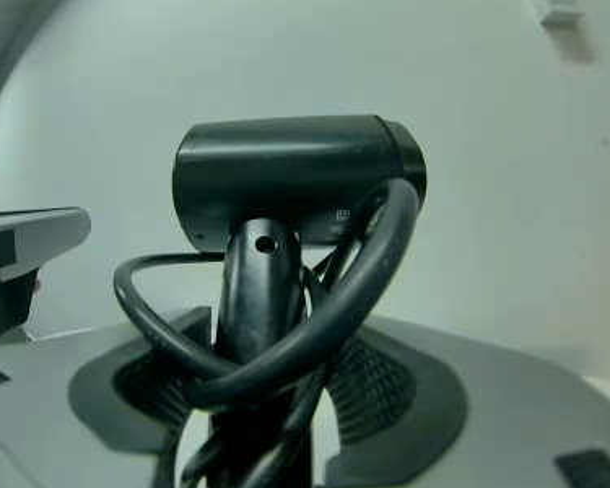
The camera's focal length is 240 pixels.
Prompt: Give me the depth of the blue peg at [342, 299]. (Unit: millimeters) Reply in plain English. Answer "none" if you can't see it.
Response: none

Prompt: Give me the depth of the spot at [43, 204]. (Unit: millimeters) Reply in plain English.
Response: The range from the camera to the spot at [43, 204] is 719 millimeters.

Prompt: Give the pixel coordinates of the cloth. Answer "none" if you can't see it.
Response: none

